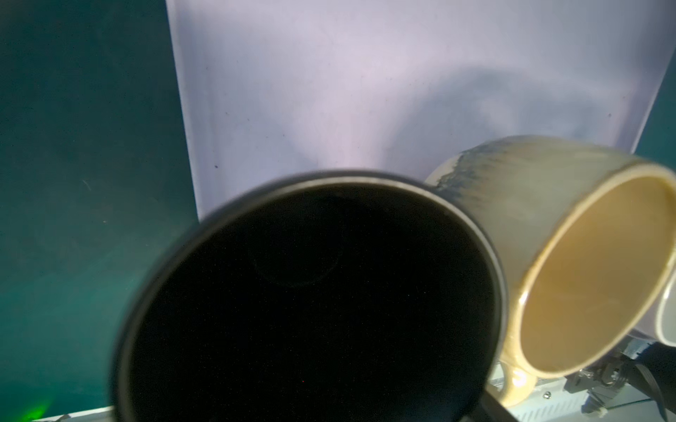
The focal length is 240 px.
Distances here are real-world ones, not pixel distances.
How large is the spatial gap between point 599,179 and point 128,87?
186 mm

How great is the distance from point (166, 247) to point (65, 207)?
0.147 ft

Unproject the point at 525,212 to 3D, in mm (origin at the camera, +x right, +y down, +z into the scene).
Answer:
(70, -7, 86)

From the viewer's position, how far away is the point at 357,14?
116 mm

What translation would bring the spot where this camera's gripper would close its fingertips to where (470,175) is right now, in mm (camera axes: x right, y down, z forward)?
(65, -75, 16)

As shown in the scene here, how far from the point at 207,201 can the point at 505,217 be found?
5.37 inches

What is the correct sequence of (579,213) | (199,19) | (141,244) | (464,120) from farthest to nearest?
(464,120) > (141,244) > (199,19) > (579,213)

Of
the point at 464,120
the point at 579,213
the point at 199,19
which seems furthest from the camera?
the point at 464,120

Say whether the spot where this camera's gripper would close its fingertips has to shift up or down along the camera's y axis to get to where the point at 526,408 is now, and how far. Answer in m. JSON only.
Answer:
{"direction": "down", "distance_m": 0.142}

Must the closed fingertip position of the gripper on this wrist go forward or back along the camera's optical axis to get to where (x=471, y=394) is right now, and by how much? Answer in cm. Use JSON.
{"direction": "back", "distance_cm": 2.5}

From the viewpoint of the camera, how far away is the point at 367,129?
13.5cm

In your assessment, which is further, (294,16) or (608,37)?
(608,37)

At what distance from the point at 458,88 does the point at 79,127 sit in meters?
0.194

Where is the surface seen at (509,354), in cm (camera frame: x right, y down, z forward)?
(6.5, 4.2, 8.7)

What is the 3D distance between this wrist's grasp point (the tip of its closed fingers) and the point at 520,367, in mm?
74

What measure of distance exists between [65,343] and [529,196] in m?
0.238

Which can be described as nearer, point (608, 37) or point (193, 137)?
point (193, 137)

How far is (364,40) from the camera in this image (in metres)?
0.120

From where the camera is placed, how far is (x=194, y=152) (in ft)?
0.379

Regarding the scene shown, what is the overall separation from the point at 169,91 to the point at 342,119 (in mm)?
82

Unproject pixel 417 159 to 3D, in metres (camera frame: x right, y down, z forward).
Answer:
(0.053, -0.042, 0.148)

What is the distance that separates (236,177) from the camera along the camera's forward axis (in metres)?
0.125

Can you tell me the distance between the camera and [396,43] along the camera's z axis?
0.124 meters

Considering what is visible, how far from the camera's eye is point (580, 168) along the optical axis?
0.084 meters

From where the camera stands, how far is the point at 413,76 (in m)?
0.132

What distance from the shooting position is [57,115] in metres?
0.102
